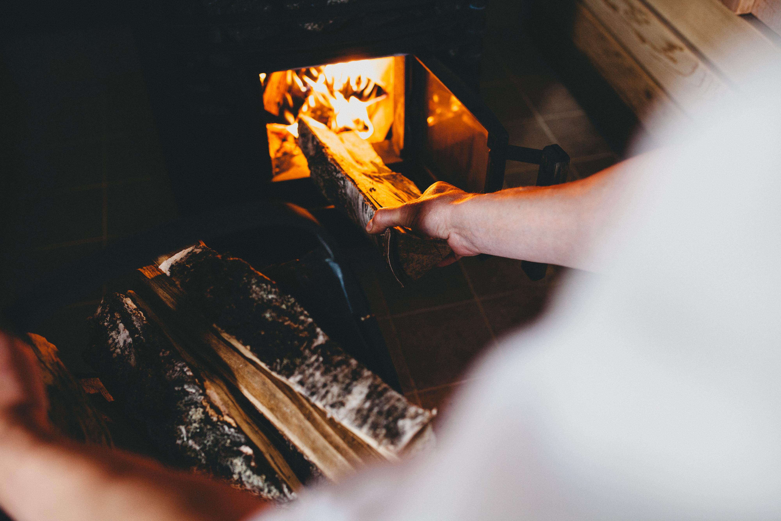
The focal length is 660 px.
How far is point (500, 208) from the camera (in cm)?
66.0
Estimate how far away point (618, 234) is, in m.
0.586
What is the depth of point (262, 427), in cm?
61.2
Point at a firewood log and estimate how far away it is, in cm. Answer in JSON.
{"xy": [296, 351], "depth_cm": 58.5}
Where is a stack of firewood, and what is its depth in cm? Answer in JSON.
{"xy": [244, 378], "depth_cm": 62.0}
